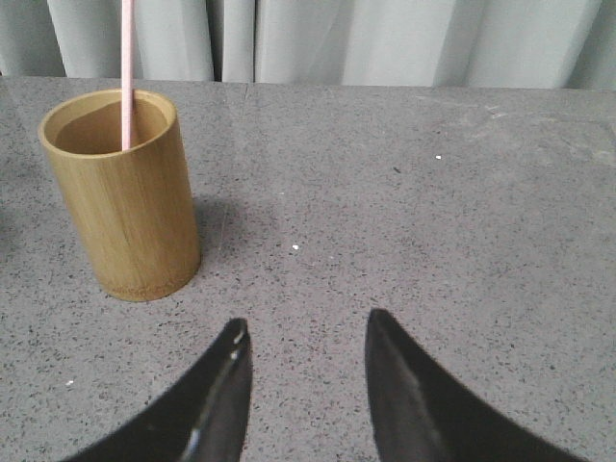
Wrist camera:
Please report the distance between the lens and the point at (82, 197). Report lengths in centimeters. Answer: About 28.0cm.
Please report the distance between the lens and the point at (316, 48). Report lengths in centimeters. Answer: About 61.3cm.
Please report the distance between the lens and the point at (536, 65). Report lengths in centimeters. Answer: About 62.5cm.
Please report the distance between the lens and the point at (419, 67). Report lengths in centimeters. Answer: About 62.1cm.
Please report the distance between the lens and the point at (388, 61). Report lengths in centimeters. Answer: About 63.0cm.
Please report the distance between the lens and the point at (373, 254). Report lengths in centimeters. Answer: About 39.3cm.
